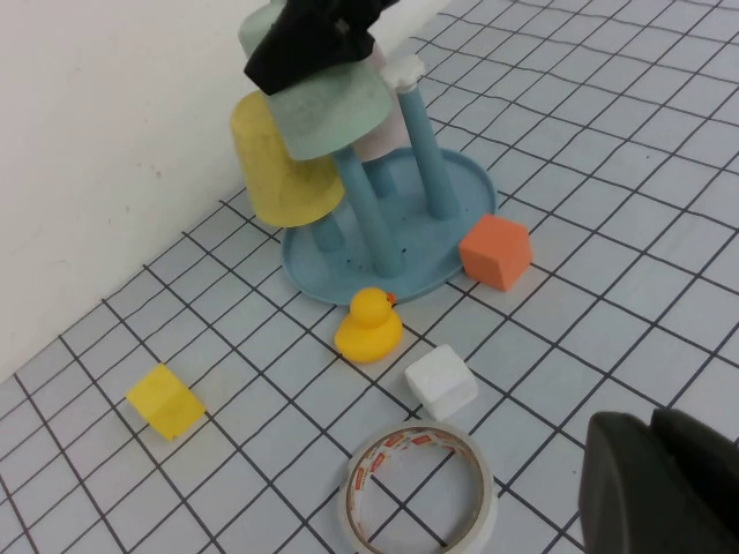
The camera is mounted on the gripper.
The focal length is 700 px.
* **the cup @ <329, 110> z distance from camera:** 43 centimetres.
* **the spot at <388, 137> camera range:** 60 centimetres.
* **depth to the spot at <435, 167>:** 55 centimetres.
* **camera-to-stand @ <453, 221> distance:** 57 centimetres.
